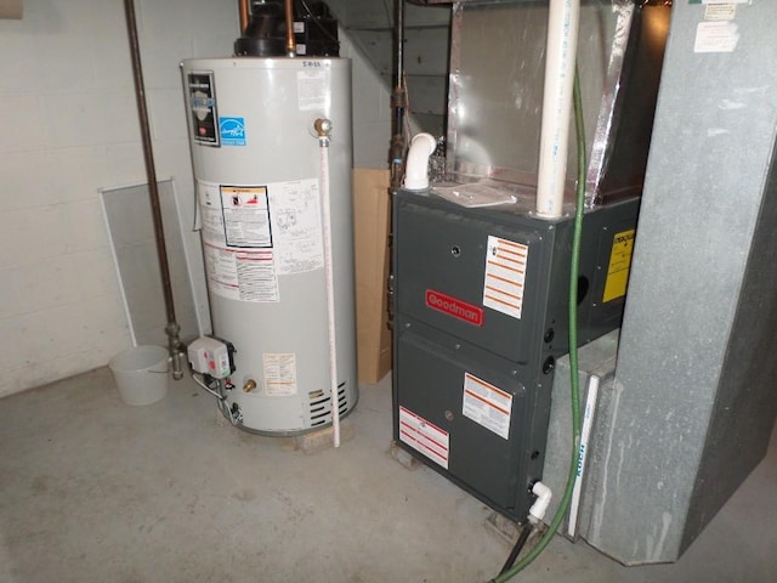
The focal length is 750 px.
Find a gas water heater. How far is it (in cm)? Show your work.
Pixel: (273, 236)
Endpoints: (266, 57), (284, 432)
Span in pixels = √((284 - 266)² + (432 - 57)²) = 375 px
Physical span ≈ 123.8 cm
Distance from the camera = focal length × physical span / span in pixels = 750 × 123.8 / 375 = 247.6 cm
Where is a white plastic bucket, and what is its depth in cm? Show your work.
Pixel: (141, 374)
Endpoints: (135, 403), (146, 346)
Span in pixels = √((146 - 135)² + (403 - 346)²) = 58 px
Physical span ≈ 23.1 cm
Distance from the camera = focal length × physical span / span in pixels = 750 × 23.1 / 58 = 298.7 cm
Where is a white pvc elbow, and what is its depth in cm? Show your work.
Pixel: (419, 162)
Endpoints: (413, 190), (425, 134)
Span in pixels = √((425 - 413)² + (190 - 134)²) = 57 px
Physical span ≈ 16.9 cm
Distance from the camera = focal length × physical span / span in pixels = 750 × 16.9 / 57 = 222.4 cm
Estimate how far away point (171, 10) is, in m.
2.940
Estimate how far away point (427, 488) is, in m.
2.535
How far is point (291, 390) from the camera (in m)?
2.683
